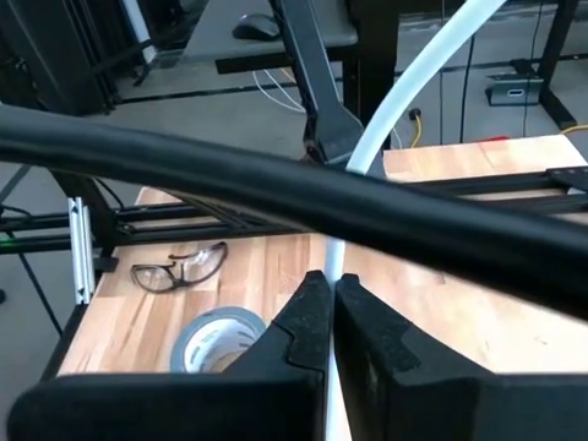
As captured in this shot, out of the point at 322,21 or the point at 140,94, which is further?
the point at 140,94

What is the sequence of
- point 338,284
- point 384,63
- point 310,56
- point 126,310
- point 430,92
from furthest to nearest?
point 430,92, point 384,63, point 126,310, point 310,56, point 338,284

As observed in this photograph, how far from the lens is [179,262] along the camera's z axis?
0.580 metres

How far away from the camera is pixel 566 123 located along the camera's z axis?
1950 millimetres

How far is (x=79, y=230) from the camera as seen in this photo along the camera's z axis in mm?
568

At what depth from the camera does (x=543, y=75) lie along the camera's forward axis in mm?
2125

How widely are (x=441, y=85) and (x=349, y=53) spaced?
1.862 metres

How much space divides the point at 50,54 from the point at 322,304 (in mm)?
2701

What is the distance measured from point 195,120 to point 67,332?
205.0 cm

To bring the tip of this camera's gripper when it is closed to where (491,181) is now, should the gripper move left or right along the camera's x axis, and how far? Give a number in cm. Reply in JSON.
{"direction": "right", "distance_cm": 29.1}

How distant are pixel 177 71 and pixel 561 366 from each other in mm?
3078

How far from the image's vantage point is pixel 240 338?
444 mm

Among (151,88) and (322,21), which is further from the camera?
(151,88)

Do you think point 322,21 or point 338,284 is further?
point 322,21

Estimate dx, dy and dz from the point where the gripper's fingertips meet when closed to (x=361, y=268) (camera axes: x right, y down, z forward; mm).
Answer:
(83, 47, 434)

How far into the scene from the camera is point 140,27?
109.51 inches

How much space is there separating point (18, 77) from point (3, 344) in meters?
1.352

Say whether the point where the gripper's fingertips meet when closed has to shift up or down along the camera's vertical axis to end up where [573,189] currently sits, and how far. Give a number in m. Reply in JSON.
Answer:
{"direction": "up", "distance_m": 0.064}

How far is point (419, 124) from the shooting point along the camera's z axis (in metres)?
2.148

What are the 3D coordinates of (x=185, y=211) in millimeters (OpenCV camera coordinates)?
(-177, -15, 647)

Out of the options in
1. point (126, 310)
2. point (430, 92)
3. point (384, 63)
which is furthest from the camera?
point (430, 92)

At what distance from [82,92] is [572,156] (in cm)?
263.6

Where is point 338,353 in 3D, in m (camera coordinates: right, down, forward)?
(0.010, 0.030, 0.089)

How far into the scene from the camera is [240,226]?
1.958 feet

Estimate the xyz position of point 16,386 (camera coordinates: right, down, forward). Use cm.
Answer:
(-90.9, 54.4, 128.1)

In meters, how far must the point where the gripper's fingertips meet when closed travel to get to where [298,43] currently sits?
0.433

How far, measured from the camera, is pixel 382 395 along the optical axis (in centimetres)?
6.2
